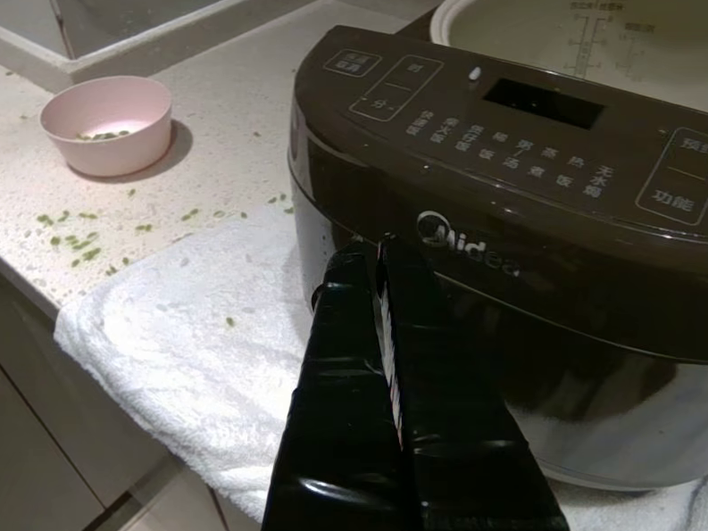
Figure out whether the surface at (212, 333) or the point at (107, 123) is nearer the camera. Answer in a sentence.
Of the point at (107, 123) and the surface at (212, 333), nearest the camera position is the surface at (212, 333).

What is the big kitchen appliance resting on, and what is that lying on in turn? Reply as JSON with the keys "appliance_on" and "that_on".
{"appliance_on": "white towel", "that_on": "countertop"}

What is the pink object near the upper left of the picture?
It is a small pink bowl with some green bits inside.

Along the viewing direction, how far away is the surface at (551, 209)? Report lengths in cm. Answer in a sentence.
The distance from the camera to the surface at (551, 209) is 18.8 cm.

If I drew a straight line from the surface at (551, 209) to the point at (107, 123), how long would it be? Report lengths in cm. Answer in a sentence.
The straight-line distance between the surface at (551, 209) and the point at (107, 123) is 50.8 cm.

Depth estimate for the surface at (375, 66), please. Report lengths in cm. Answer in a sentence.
The distance from the camera to the surface at (375, 66) comes out to 24.7 cm.

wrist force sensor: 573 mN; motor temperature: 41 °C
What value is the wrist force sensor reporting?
The wrist force sensor is reporting 573 mN.

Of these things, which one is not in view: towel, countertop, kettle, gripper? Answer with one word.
Kettle

